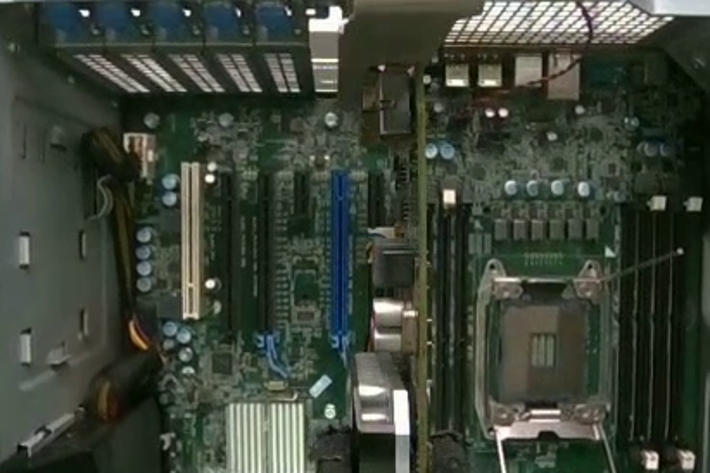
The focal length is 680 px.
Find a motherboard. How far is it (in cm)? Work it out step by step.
Location: (277, 206)
Opposite edges: (138, 296), (696, 286)
Span in the image = sqrt((696 - 138)^2 + (296 - 286)^2) = 558 px
Physical span: about 31.8 cm
Depth = focal length * physical span / span in the image = 680 * 31.8 / 558 = 38.8 cm
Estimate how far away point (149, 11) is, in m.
0.26
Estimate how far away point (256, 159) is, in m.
0.38
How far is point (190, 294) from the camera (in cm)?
37.1
